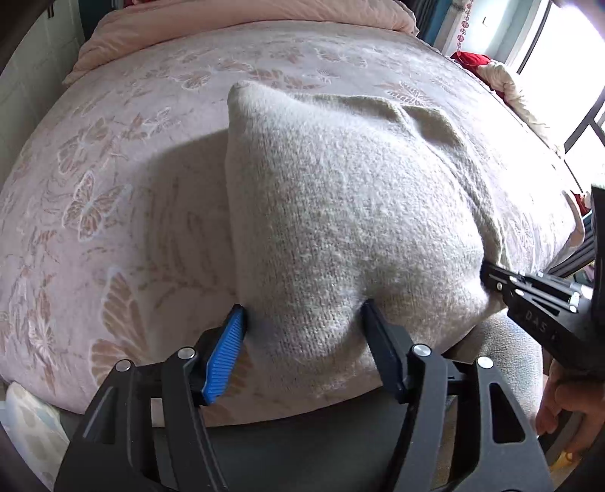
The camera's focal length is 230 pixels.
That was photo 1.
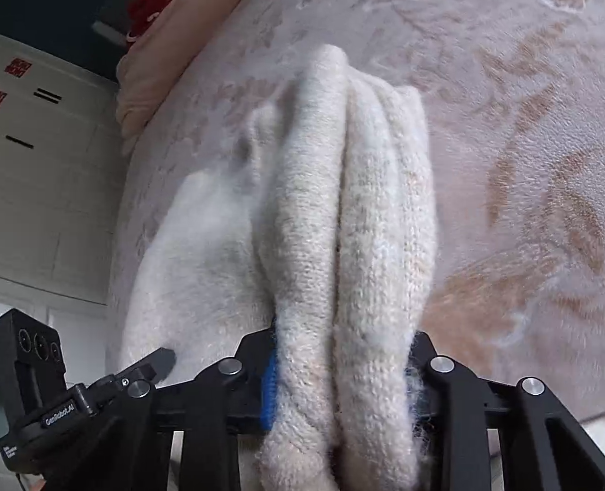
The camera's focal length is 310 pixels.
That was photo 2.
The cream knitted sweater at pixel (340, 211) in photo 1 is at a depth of 11.8 cm.
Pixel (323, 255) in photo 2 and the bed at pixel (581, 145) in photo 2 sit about 14.2 cm from each other.
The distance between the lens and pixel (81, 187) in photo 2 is 134.3 cm.
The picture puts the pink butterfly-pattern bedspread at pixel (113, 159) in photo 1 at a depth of 18.9 cm.
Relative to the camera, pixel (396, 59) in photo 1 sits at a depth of 45.7 cm.
